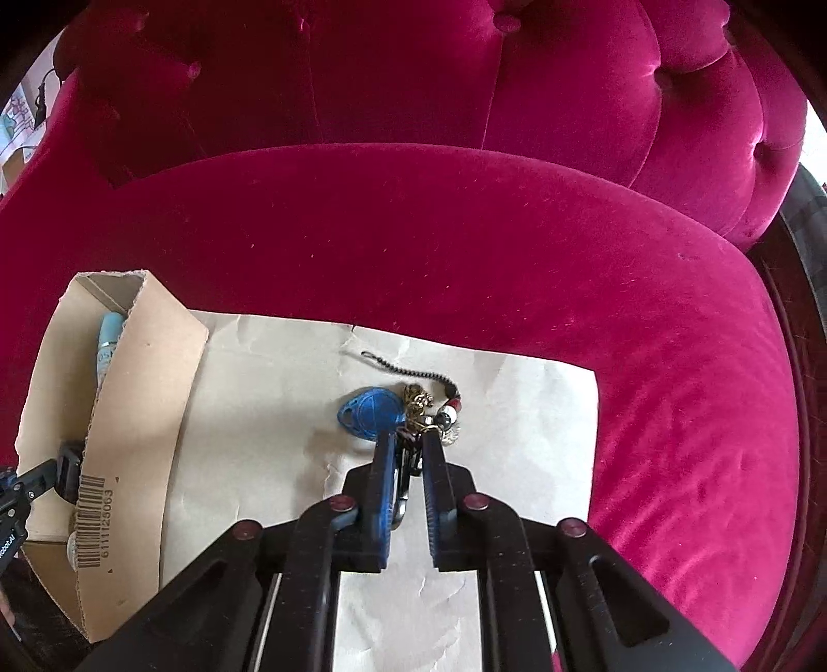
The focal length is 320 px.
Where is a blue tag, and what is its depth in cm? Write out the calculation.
Position in the image: (370, 413)
Opposite edges: (347, 431), (399, 395)
Size in the image = √((399 − 347)² + (431 − 395)²) = 63 px
True size ≈ 3.1 cm
Distance from the camera = focal length × true size / size in the image = 320 × 3.1 / 63 = 15.7 cm
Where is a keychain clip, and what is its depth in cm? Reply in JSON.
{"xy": [406, 465], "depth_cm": 13.5}
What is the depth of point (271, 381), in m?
0.161
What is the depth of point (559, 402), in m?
0.154
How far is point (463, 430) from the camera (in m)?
0.155
